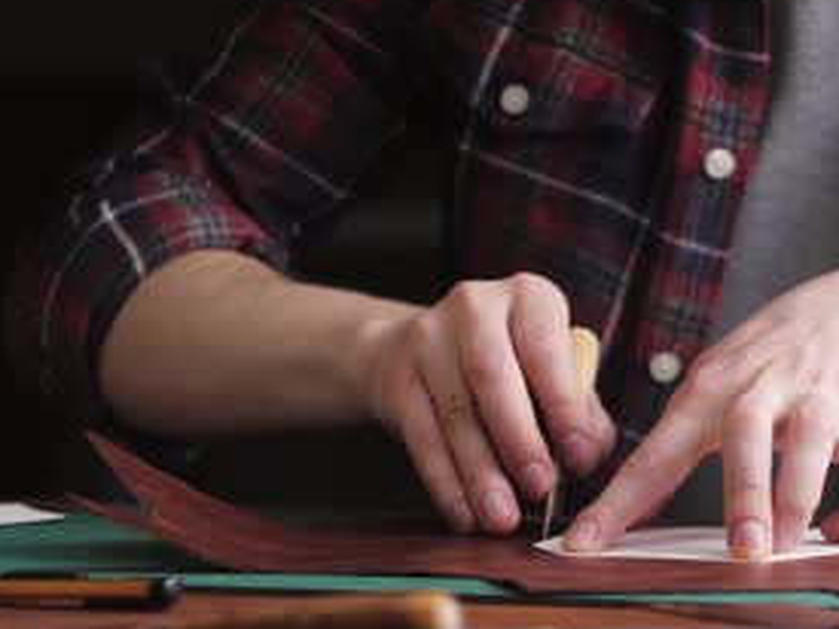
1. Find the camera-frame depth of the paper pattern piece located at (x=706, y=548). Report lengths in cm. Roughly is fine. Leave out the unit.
160
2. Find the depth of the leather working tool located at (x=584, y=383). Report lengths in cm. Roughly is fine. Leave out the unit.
168
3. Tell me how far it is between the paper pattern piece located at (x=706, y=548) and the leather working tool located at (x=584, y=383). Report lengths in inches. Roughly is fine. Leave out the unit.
5
